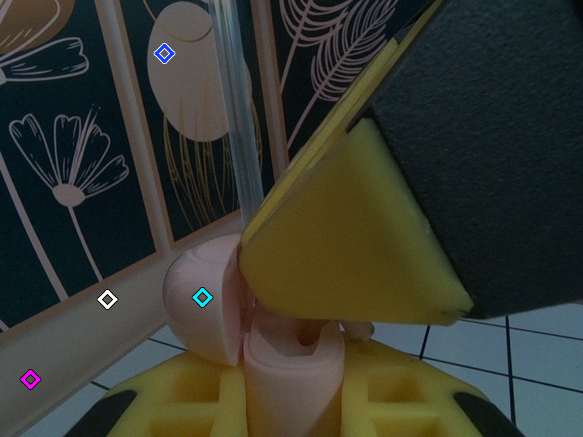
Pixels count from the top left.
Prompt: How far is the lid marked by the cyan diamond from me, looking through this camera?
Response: 2.6 inches

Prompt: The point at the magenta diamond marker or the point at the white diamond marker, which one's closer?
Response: The point at the magenta diamond marker

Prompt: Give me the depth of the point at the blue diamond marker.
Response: 24.2 inches

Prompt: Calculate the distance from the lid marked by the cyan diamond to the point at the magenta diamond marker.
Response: 21.0 inches

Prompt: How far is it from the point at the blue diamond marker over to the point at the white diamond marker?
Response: 16.4 inches

